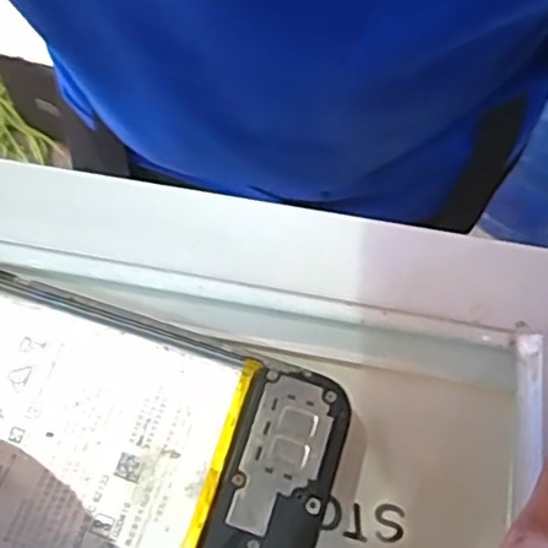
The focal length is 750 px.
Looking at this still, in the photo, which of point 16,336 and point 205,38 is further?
point 205,38

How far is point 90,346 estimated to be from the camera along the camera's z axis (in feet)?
0.574

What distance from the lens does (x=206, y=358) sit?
175 millimetres

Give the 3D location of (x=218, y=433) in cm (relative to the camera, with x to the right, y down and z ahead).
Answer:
(-1.3, 3.6, 16.8)

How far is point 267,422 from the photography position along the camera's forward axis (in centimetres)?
17.1

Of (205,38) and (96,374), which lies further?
(205,38)

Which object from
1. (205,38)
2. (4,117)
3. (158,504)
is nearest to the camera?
(158,504)

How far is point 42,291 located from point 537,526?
0.123 m

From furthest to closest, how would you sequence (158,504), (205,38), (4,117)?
(4,117) > (205,38) > (158,504)

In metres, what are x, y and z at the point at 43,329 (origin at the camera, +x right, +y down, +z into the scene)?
(-0.055, 0.013, 0.176)

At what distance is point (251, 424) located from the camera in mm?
170

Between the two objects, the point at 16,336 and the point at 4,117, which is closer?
the point at 16,336

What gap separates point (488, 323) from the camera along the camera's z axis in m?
0.194

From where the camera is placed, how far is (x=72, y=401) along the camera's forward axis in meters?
0.170

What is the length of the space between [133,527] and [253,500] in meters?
0.026

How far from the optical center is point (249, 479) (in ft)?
0.542

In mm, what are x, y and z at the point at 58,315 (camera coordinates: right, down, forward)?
(-52, 10, 177)

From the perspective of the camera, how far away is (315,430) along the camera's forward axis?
6.72 inches

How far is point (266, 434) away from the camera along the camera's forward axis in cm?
16.9

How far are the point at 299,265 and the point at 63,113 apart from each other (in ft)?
3.908

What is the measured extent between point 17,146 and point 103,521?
4.494ft
